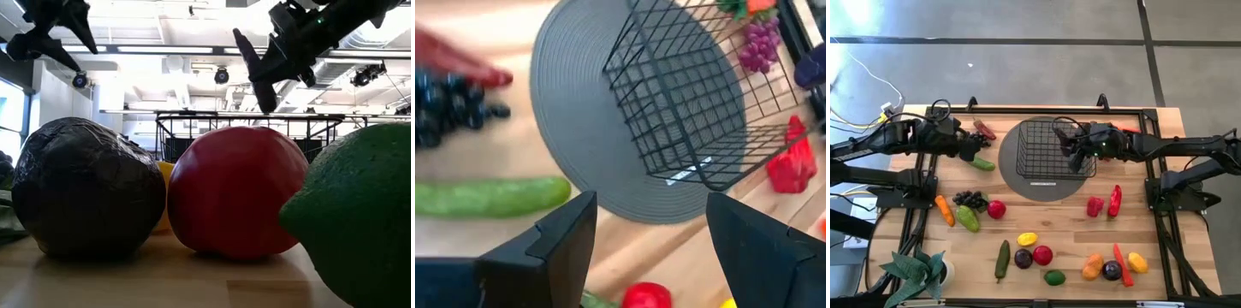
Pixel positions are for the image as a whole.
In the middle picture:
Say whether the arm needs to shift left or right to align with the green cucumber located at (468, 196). Left.
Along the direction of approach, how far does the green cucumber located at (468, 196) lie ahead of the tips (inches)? ~4.7 in.
